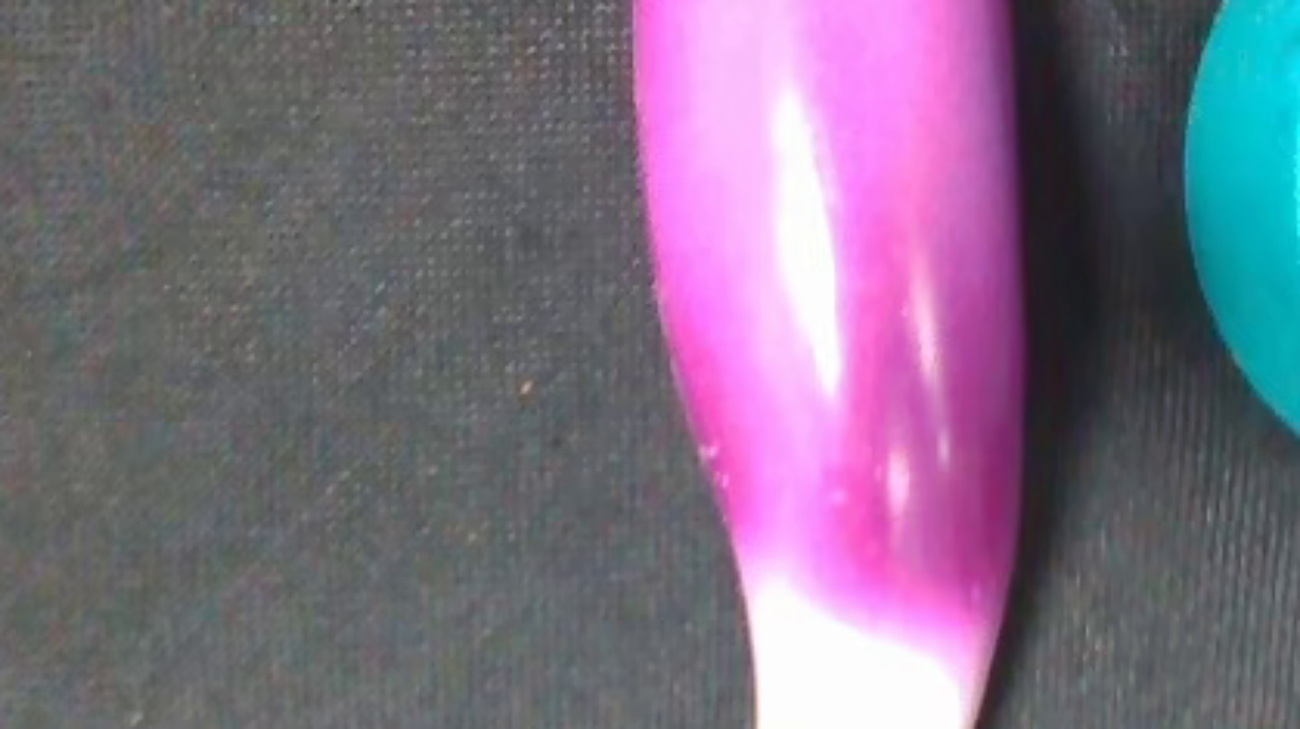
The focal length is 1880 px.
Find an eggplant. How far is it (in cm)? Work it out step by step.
Pixel: (845, 321)
Edges: (684, 397), (1022, 383)
Size in the image = sqrt((1022 - 684)^2 + (397 - 383)^2) = 338 px
Real size ≈ 4.6 cm
Distance = focal length * real size / size in the image = 1880 * 4.6 / 338 = 25.6 cm
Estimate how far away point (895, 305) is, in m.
0.237
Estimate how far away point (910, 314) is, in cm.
23.8
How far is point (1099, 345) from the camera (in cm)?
28.6
